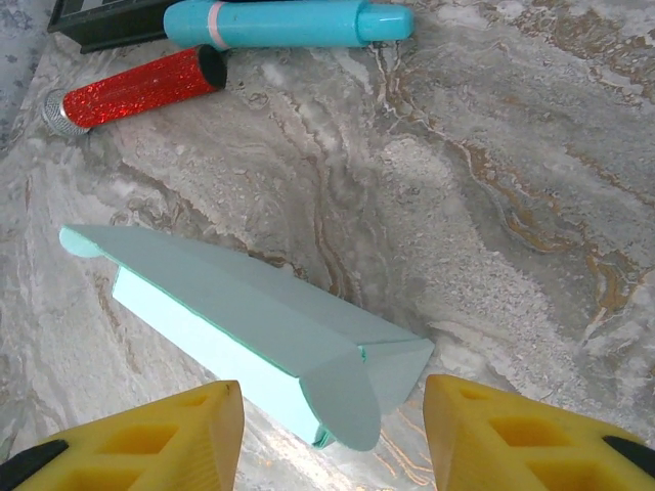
(1) depth of point <159, 153>
Reply in plain English.
Solution: The depth is 39.2cm.
(2) Distance of point <344, 421> from the lens? Reply in plain English.
Solution: The depth is 12.3cm.
(3) What is the depth value of point <620, 247>? Reply in plain English.
Solution: Point <620, 247> sits about 20.4cm away.
(4) Does point <325, 364> appear deeper in the image than point <78, 352>? Return a boolean.
Solution: False
(5) Tell me if point <34, 242> is nearer to the camera than 27cm. Return a boolean.
Solution: False
(6) So how far away from us is point <632, 407> in this picture? Reply in plain English.
Solution: It's roughly 18.8cm from the lens.
